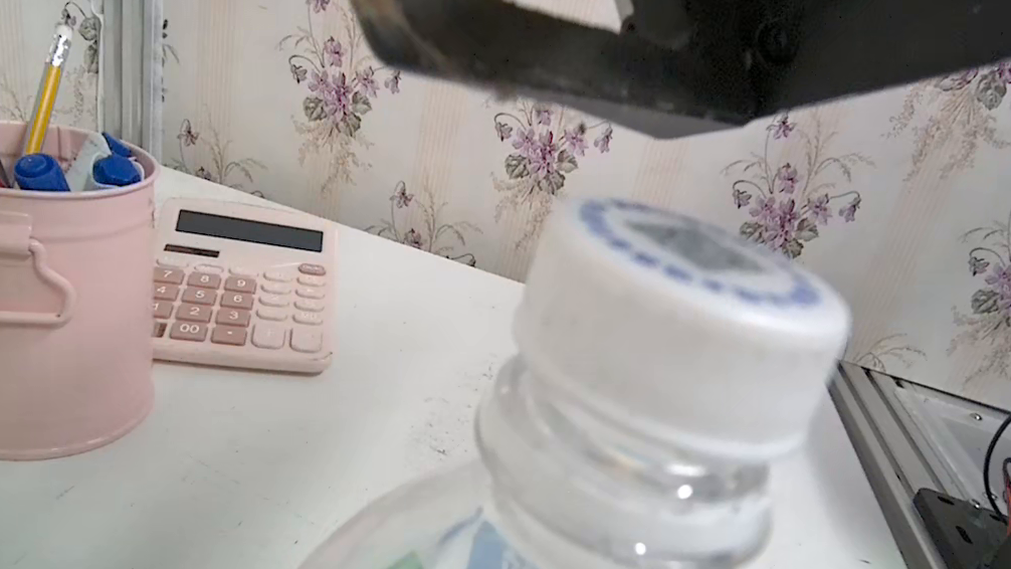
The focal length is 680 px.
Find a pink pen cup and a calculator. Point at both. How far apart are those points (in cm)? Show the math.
Pink pen cup: at (26, 265), depth: about 25.9 cm
Calculator: at (247, 261), depth: about 46.3 cm
Difference across the image: about 2.2 cm
Depth difference = 46.3 - 25.9 = 20.4 cm
Total distance = sqrt(difference across the image^2 + depth difference^2) = sqrt(2.2^2 + 20.4^2) = 20.5 cm
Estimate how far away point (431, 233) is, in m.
0.705
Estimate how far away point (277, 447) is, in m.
0.341
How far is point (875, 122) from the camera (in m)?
0.599
